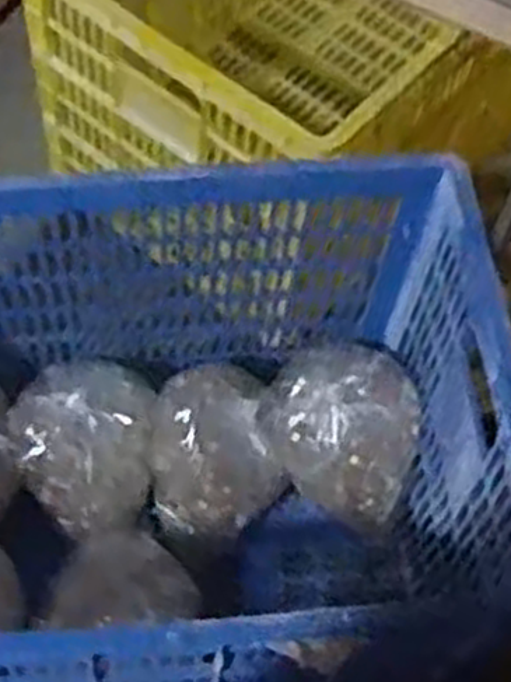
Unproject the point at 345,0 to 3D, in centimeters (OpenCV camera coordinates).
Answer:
(12.7, -49.5, 162.3)

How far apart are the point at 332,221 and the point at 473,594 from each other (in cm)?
39.4

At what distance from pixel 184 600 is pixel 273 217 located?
1.332 feet

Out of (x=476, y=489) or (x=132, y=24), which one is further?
(x=132, y=24)

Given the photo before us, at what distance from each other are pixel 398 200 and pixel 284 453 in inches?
11.29

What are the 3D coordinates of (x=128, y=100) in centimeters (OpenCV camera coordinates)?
(-14.7, -27.3, 121.9)

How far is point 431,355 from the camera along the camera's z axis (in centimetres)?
111.2

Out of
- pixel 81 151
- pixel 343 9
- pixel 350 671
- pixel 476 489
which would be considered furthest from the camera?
pixel 343 9

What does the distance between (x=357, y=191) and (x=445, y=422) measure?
249 mm

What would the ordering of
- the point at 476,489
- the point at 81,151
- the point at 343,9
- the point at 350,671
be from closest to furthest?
the point at 476,489
the point at 350,671
the point at 81,151
the point at 343,9

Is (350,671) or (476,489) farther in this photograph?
(350,671)

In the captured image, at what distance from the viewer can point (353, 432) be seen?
3.749 feet

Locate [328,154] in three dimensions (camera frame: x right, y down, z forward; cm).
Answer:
(7.0, -18.2, 107.3)

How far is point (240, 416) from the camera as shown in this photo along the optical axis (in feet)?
3.712

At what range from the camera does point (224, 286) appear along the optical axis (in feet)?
3.781

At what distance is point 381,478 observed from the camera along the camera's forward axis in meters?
1.159

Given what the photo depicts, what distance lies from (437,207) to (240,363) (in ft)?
0.983

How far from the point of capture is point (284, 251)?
112.5 centimetres

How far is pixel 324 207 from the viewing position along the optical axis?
108.4cm

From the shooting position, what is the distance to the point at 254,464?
3.738ft

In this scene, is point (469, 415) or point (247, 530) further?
point (247, 530)

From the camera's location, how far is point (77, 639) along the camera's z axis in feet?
2.752

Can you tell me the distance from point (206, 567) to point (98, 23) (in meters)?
0.613
